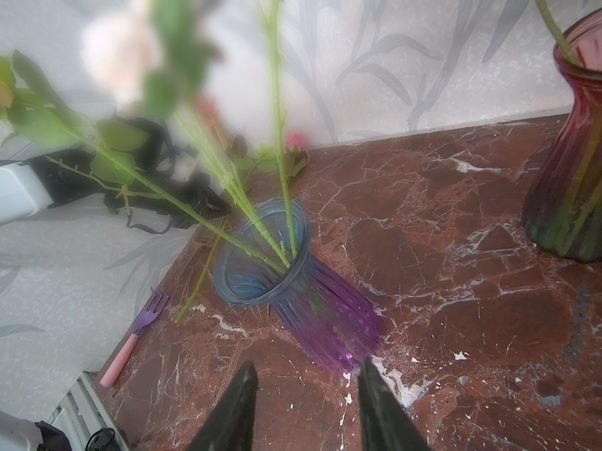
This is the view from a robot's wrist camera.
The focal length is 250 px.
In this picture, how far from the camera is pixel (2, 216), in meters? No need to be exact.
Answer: 0.29 m
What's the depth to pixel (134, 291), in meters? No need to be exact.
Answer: 0.72 m
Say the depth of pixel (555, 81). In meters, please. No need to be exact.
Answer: 0.41 m
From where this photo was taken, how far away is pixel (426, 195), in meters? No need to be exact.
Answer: 0.44 m
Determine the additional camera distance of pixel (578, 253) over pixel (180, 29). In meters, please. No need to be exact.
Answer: 0.07 m
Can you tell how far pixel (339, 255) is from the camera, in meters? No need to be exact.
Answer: 0.46 m
